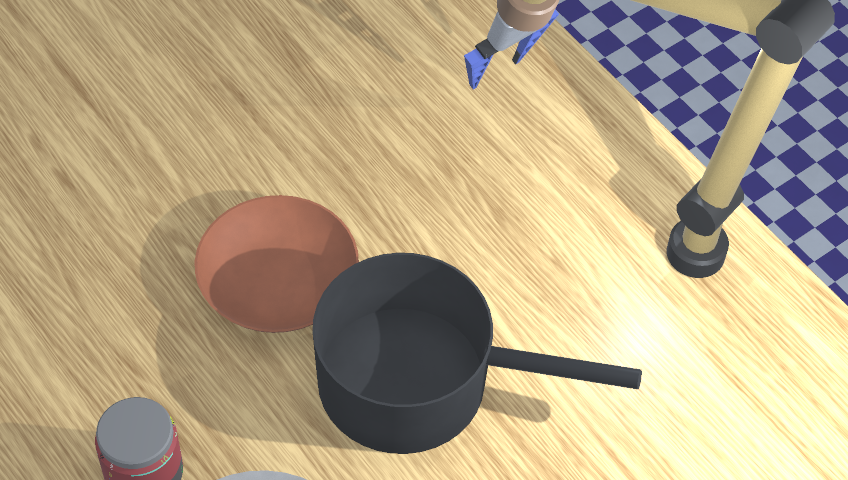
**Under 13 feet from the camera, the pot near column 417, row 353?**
Yes

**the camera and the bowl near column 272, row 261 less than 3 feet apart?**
No

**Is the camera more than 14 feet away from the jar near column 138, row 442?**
No

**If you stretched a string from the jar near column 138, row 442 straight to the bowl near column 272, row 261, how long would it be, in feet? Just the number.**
1.1

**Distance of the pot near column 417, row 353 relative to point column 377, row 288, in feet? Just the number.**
0.3

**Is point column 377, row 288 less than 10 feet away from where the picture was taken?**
Yes

